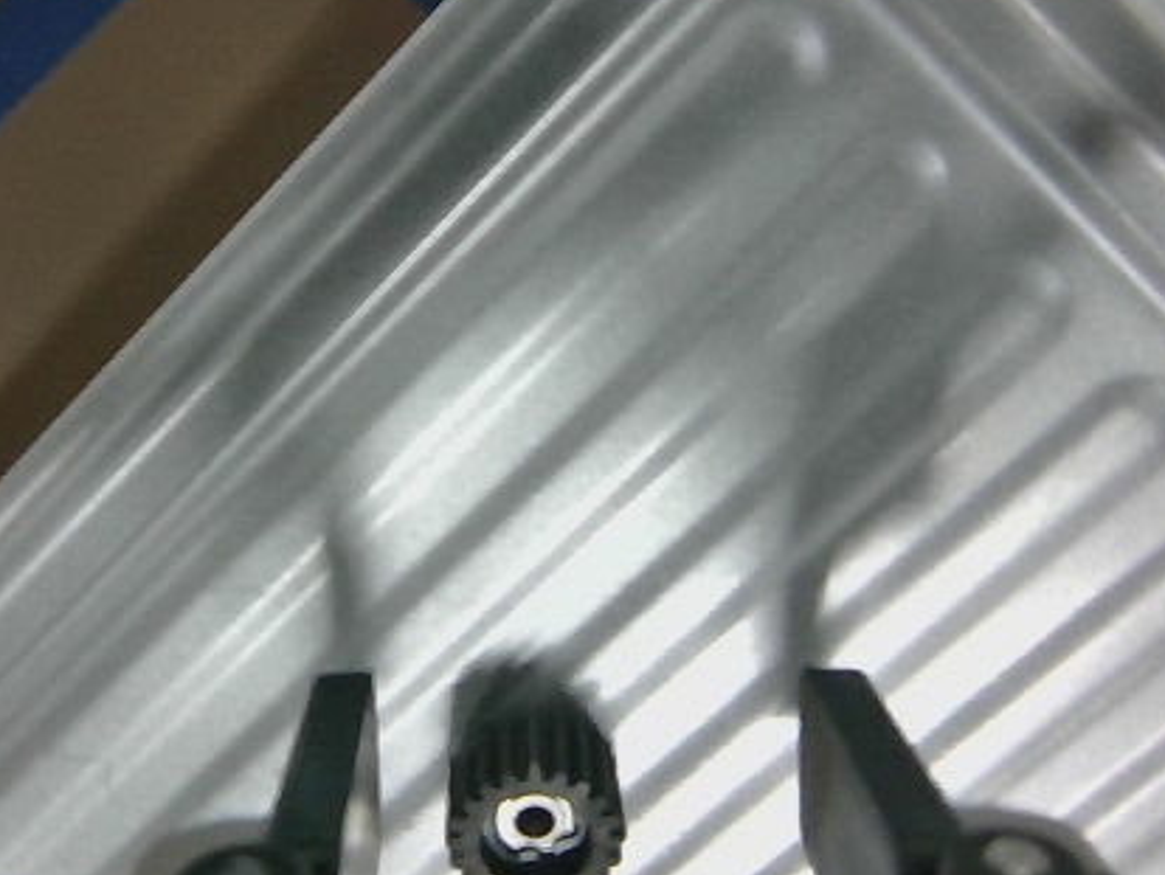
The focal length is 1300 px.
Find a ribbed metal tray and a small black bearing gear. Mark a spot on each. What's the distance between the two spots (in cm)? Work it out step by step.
Ribbed metal tray: pixel (817, 265), depth ≈ 14.8 cm
Small black bearing gear: pixel (536, 828), depth ≈ 16.0 cm
Offset in the image plane ≈ 7.6 cm
Depth offset = 16.0 - 14.8 = 1.2 cm
Total distance = √(offset in the image plane² + depth offset²) = √(7.6² + 1.2²) = 7.7 cm
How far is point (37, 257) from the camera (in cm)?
15.5
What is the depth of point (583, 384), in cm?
15.3
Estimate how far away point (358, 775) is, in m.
0.129
